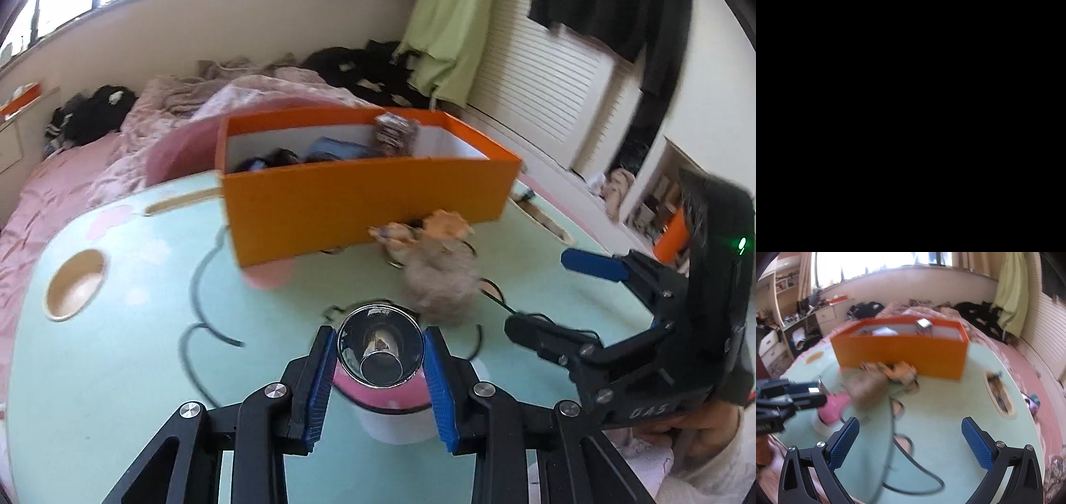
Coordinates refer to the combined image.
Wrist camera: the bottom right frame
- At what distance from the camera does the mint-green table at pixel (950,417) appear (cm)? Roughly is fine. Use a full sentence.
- The mint-green table at pixel (950,417) has a depth from the camera of 15 centimetres.
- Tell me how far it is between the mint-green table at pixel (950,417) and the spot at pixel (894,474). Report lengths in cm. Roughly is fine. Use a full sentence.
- The spot at pixel (894,474) lies at a distance from the mint-green table at pixel (950,417) of about 10 centimetres.
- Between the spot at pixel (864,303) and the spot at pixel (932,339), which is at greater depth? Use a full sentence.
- Out of the spot at pixel (864,303) and the spot at pixel (932,339), the one further from the camera is the spot at pixel (864,303).
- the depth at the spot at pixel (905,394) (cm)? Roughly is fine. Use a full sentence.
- The depth at the spot at pixel (905,394) is 19 centimetres.
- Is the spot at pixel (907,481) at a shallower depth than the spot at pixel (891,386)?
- Yes.
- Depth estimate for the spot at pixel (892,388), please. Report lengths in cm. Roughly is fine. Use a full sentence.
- The photo places the spot at pixel (892,388) at a depth of 19 centimetres.
